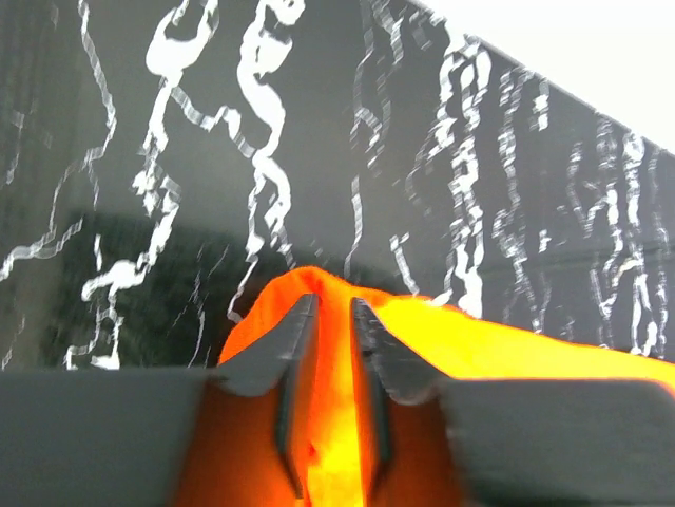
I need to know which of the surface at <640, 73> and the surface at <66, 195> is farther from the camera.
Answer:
The surface at <640, 73>
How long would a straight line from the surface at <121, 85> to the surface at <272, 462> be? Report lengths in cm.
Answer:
17.3 cm
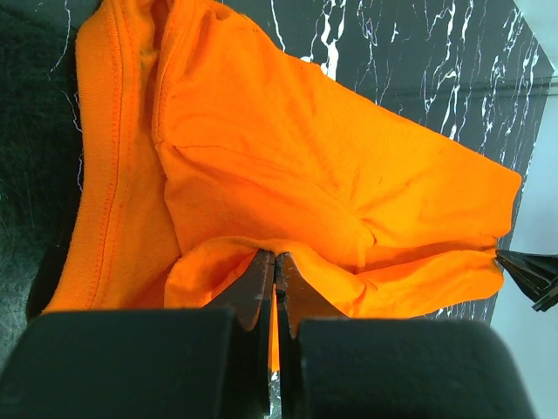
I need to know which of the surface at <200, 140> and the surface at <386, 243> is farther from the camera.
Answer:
The surface at <386, 243>
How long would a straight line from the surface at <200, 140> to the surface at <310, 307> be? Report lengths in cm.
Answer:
11.9 cm
